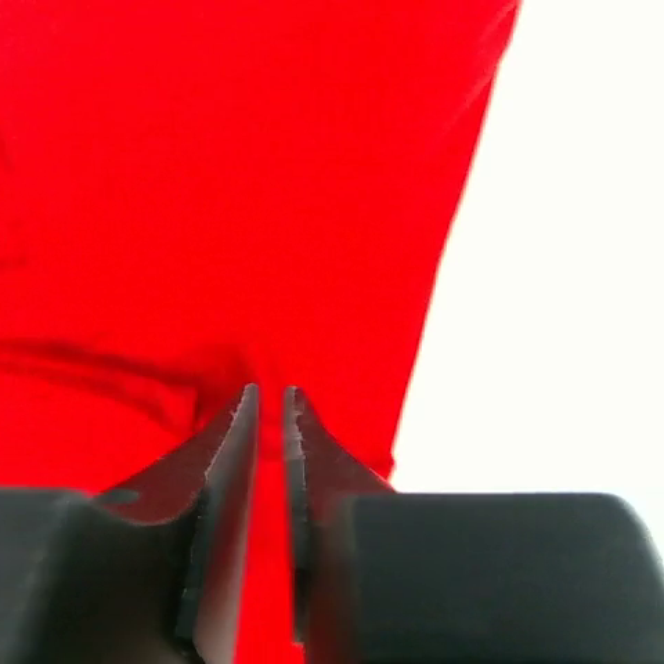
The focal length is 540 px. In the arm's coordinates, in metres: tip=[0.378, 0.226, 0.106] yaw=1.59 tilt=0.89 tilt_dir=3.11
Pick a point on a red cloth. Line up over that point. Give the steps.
Red cloth: pixel (204, 194)
Where the gripper would land: (266, 380)
Offset right in the picture ≈ -0.026 m
Offset up in the picture ≈ 0.077 m
Picture right, in the arm's axes = (cos(yaw), sin(yaw)) = (cos(1.59), sin(1.59)) = (-0.019, 1.000)
Picture up, in the arm's axes = (-sin(yaw), cos(yaw)) = (-1.000, -0.019)
Move = offset right * picture right + offset up * picture up = -0.026 * (-0.019, 1.000) + 0.077 * (-1.000, -0.019) = (-0.077, -0.027) m
New position = tip + move = (0.378, 0.226) + (-0.077, -0.027) = (0.301, 0.199) m
Length of the move = sqrt((-0.077)^2 + (-0.027)^2) = 0.082 m
Already lined up (within 0.02 m)? 0.082 >= 0.02, so no
